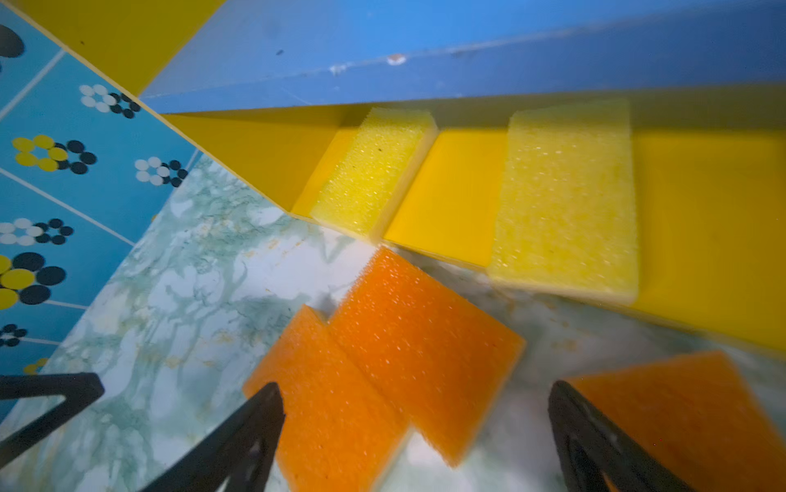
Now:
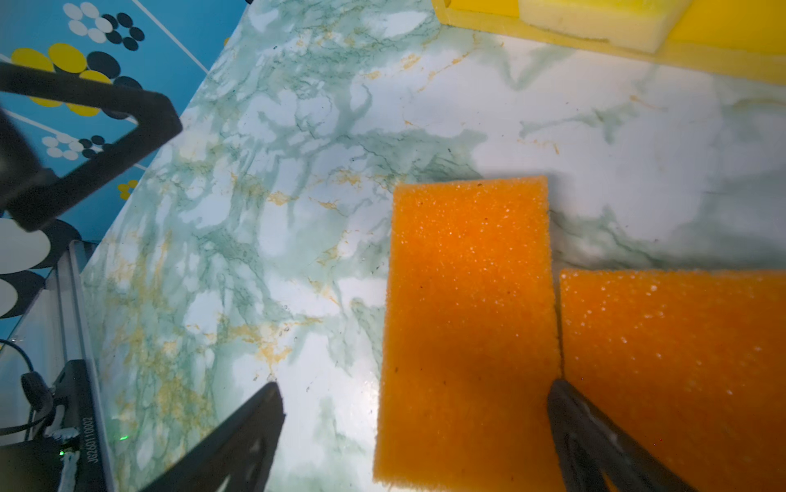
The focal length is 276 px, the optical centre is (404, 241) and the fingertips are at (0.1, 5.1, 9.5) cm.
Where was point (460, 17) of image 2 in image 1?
[298, 216]
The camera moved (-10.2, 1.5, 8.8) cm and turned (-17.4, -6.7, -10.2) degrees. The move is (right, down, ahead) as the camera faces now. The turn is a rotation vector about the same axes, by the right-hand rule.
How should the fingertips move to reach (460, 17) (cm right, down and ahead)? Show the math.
Match in image 1: (298, 216)
Lens distortion: small
With the camera's turn undone = (298, 216) rotated by (17.4, 6.7, 10.2) degrees = (340, 112)
Shift in x = 340 - 460 = -120 px
Pixels from centre = 340 - 404 = -64 px
Depth = (focal length * move right - pixels from centre * move ahead) / shift = (276 * (-10.2) - (-64) * 8.8) / (-120) = (-2815.2 - (-563.2)) / (-120) = -2252 / (-120) = 18.8 cm
Right of the camera ~ 3.8 cm
Down from the camera ~ -14.3 cm
Offset = (right, down, depth) - fingertips = (3.8, -14.3, 18.8) - (0.1, 5.1, 9.5) = (3.7, -19.4, 9.3) cm
Between the fingers? no
